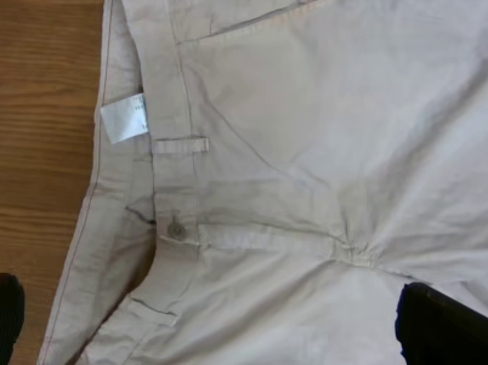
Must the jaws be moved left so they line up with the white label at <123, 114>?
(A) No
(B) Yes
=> B
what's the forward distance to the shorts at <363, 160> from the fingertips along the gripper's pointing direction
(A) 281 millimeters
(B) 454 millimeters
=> A
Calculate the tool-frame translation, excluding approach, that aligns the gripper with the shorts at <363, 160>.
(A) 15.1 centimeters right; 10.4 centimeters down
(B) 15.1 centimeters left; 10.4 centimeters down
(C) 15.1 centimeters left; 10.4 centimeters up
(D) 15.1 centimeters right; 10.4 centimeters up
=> A
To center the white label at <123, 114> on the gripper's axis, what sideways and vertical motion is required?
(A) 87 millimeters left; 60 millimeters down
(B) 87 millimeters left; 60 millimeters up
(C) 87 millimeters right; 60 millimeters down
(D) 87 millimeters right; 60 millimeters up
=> A
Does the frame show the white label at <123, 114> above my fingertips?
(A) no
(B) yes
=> B
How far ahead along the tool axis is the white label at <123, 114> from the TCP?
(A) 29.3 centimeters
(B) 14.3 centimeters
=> A
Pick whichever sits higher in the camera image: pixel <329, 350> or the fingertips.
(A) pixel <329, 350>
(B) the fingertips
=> B
